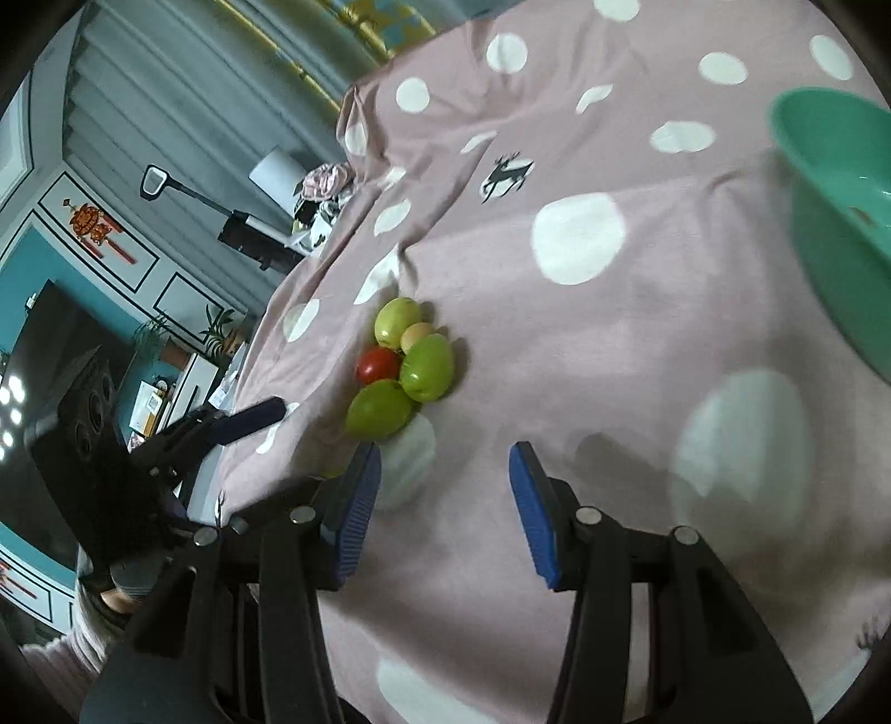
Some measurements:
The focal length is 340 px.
Q1. Which way would you flick the white cylinder at (277, 174), left or right from the camera's view, to shrink its gap to the green oval fruit at (428, 365)?
[A] left
[B] right
A1. [B]

Q2. Shove the green oval fruit at (428, 365) toward the white cylinder at (277, 174): does it go left or right in this picture?
[A] right
[B] left
A2. [B]

